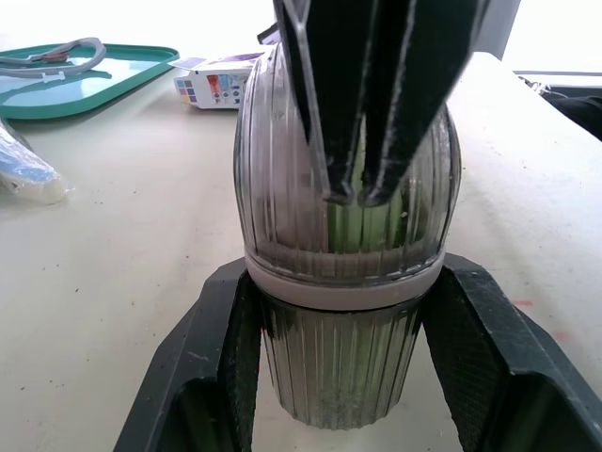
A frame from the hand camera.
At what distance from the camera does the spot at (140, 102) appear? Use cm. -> 36.8 centimetres.
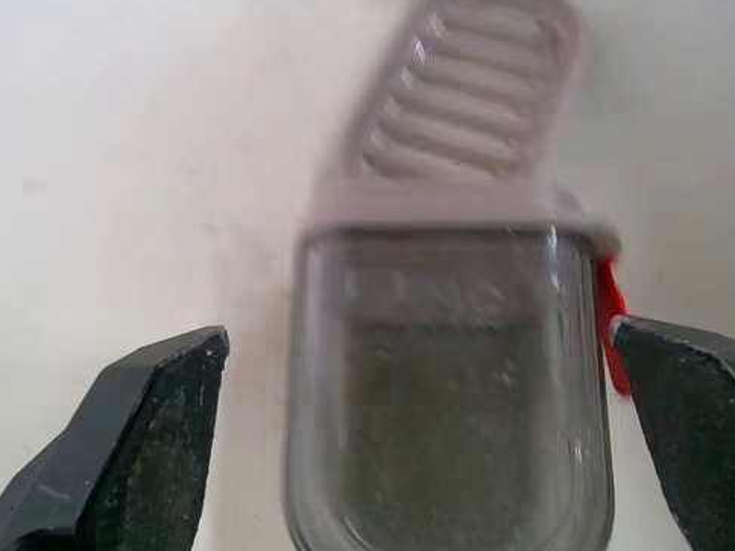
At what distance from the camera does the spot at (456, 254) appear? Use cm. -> 11.6 centimetres.
